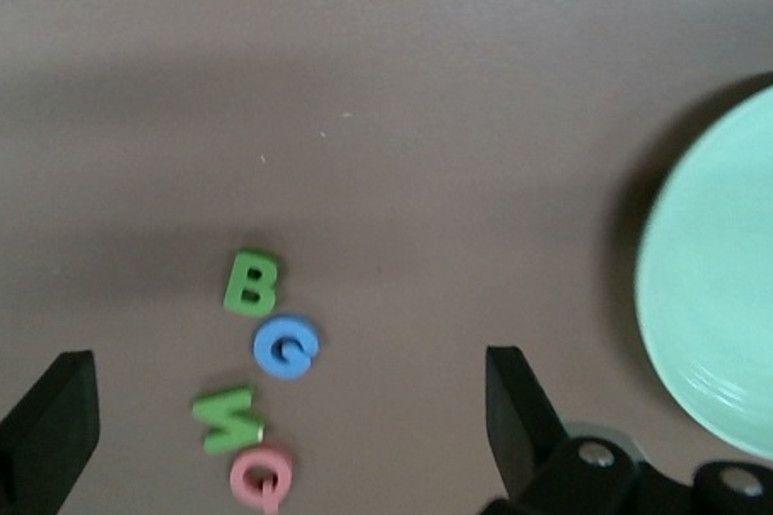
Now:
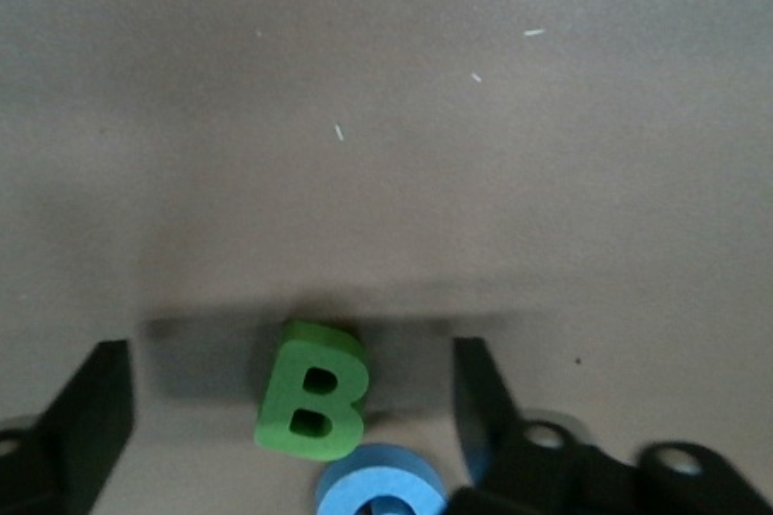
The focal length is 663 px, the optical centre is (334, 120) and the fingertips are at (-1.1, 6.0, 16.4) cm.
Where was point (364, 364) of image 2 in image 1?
[275, 265]
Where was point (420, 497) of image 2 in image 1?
[303, 338]
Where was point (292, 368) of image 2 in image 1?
[241, 268]
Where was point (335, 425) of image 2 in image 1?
[262, 297]
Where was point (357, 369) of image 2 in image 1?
[272, 268]
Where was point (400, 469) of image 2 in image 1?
[293, 320]
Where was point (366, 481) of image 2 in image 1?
[276, 328]
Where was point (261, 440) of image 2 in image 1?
[227, 306]
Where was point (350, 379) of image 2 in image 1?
[268, 273]
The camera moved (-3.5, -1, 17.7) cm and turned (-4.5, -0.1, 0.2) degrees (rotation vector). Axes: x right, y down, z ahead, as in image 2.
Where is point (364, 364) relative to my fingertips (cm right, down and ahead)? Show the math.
In image 1: (275, 265)
Lens distortion: small
Corrected for the turn = (275, 265) rotated by (4.5, 0.1, -0.2) degrees = (277, 211)
Parallax in y = 211 - 364 = -153 px
Pixels from centre = 211 - 120 = 91 px
Depth = (focal length * move down - pixels from centre * move ahead) / parallax = (663 * (-1) - 91 * 17.7) / (-153) = (-663 - 1610.7) / (-153) = -2273.7 / (-153) = 14.9 cm
Right of the camera = (x - centre x) * depth / focal length = (364 - 334) * 14.9 / 663 = 0.7 cm
Down from the camera = (y - centre y) * depth / focal length = (364 - 120) * 14.9 / 663 = 5.5 cm
From the fingertips = (right, down, depth) - fingertips = (0.7, 5.5, 14.9) - (-1.1, 6.0, 16.4) = (1.8, -0.5, -1.5) cm
Between the fingers? yes
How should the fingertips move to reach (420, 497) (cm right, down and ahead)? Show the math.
In image 1: (303, 338)
Lens distortion: small
Corrected for the turn = (303, 338) rotated by (4.5, 0.1, -0.2) degrees = (305, 282)
Parallax in y = 282 - 497 = -215 px
Pixels from centre = 282 - 120 = 162 px
Depth = (focal length * move down - pixels from centre * move ahead) / parallax = (663 * (-1) - 162 * 17.7) / (-215) = (-663 - 2867.4) / (-215) = -3530.4 / (-215) = 16.4 cm
Right of the camera = (x - centre x) * depth / focal length = (420 - 334) * 16.4 / 663 = 2.1 cm
Down from the camera = (y - centre y) * depth / focal length = (497 - 120) * 16.4 / 663 = 9.3 cm
From the fingertips = (right, down, depth) - fingertips = (2.1, 9.3, 16.4) - (-1.1, 6.0, 16.4) = (3.2, 3.3, 0.0) cm
Between the fingers? no
